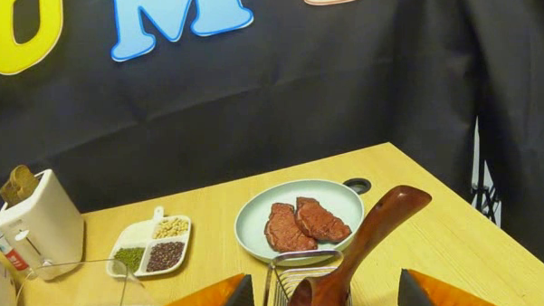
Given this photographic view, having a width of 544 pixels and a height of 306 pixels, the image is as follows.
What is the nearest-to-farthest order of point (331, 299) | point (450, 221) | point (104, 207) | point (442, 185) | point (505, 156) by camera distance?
point (331, 299), point (450, 221), point (442, 185), point (505, 156), point (104, 207)

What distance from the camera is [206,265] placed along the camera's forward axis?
38.4 cm

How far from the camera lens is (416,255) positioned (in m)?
0.310

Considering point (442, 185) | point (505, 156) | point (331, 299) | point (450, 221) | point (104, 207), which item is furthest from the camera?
point (104, 207)

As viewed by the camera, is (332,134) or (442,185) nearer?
(442,185)

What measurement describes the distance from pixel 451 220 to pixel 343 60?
0.473 metres

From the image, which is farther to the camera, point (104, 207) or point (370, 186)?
point (104, 207)

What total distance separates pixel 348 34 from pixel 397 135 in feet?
1.040

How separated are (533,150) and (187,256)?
739 mm

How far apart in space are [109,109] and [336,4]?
0.608m

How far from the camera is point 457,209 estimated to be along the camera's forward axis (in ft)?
1.195

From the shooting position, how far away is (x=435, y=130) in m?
0.656

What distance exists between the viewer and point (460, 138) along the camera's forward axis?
641 millimetres

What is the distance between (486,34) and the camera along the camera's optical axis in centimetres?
48.7

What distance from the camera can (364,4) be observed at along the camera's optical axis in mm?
594

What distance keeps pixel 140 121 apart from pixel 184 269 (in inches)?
16.46

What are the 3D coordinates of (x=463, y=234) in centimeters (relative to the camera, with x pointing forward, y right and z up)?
(31.6, 25.5, -12.7)

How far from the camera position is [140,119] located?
641mm

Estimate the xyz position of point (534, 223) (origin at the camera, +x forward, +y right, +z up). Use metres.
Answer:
(0.472, 0.631, -0.198)

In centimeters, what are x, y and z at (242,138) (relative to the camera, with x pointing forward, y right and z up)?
(69.1, -7.2, 3.8)

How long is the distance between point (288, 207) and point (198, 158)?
32.4 centimetres

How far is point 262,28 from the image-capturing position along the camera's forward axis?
61.3cm

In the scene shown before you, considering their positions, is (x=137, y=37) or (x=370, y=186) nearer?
(x=370, y=186)
